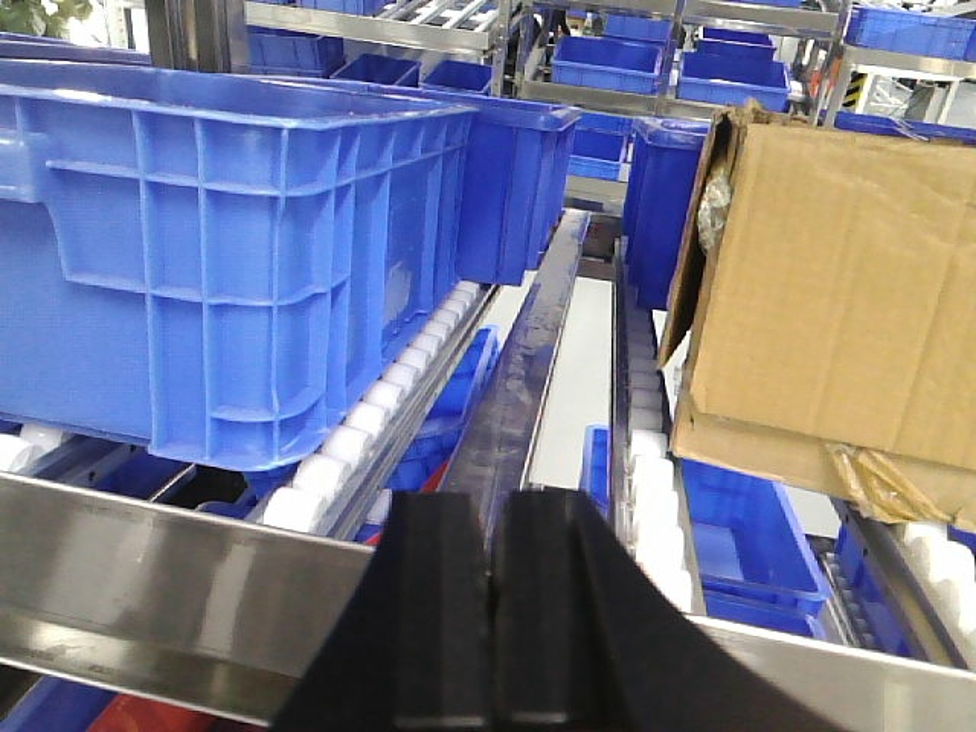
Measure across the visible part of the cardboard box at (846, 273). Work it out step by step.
Physical span ~ 19.5 cm
Edges: (807, 488), (872, 134)
Span in pixels = sqrt((872 - 807)**2 + (488 - 134)**2) = 360 px
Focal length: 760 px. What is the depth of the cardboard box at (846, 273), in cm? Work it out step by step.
Distance = focal length * physical span / span in pixels = 760 * 19.5 / 360 = 41.2 cm
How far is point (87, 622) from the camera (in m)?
0.321
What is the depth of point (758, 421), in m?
0.429
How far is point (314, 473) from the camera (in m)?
0.395
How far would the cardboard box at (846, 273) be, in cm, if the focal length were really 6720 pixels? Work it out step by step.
Distance = focal length * physical span / span in pixels = 6720 * 19.5 / 360 = 364.0 cm
